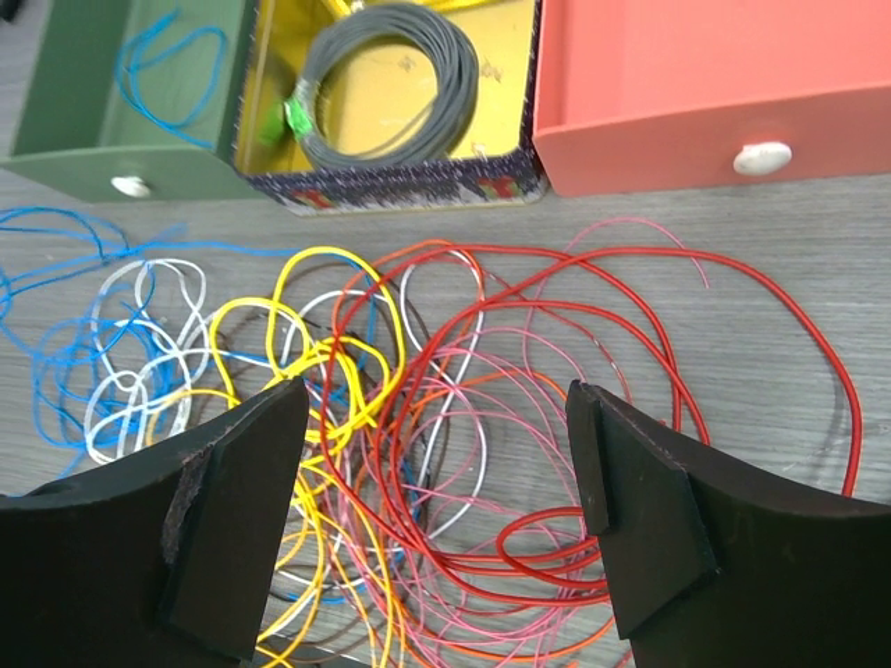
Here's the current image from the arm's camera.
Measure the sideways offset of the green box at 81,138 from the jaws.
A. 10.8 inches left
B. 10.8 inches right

A

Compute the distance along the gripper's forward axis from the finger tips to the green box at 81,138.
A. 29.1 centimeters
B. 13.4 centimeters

A

